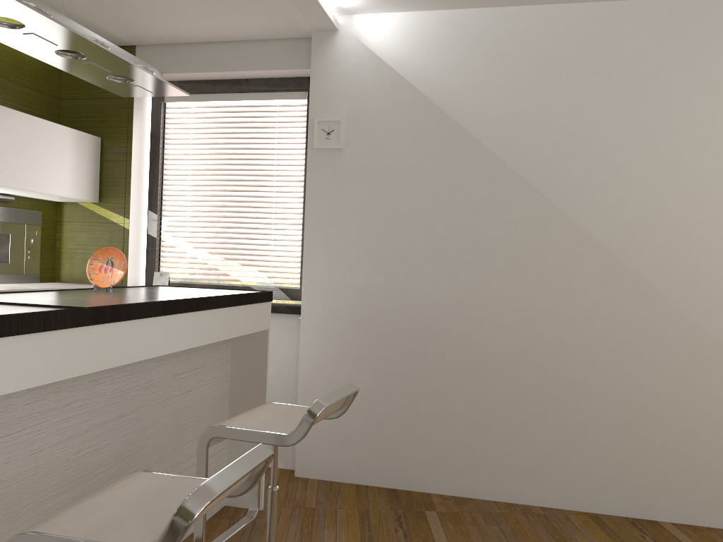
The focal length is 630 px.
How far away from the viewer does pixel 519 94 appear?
136 inches

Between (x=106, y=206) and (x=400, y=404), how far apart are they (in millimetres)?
2337

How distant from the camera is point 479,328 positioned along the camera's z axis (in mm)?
3510

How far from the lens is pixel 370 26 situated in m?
3.65

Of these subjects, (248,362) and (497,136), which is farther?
(497,136)

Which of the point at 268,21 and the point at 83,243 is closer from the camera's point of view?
the point at 268,21

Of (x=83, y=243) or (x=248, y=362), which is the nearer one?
(x=248, y=362)

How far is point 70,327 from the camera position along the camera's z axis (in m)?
1.74

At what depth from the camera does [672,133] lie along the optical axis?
3283mm

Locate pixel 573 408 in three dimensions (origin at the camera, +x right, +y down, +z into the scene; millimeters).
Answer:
(1151, 745, 3398)

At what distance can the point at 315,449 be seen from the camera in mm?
3730

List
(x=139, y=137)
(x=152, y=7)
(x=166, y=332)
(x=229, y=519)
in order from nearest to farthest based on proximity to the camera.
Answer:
1. (x=166, y=332)
2. (x=229, y=519)
3. (x=152, y=7)
4. (x=139, y=137)

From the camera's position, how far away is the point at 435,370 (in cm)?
357

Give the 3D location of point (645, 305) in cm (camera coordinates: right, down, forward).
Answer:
(150, 19, 331)

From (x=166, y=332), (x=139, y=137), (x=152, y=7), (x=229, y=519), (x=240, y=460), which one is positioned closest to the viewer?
(x=240, y=460)

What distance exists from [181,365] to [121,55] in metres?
1.31

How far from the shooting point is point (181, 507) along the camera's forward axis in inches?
45.4

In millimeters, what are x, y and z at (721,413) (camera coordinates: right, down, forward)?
(1860, 738, 3232)

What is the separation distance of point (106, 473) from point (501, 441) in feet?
6.90

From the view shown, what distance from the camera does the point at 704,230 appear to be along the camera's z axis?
3250 mm

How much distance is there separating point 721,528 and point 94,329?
320cm

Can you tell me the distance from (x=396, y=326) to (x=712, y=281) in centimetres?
168

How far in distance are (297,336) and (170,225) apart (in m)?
1.23
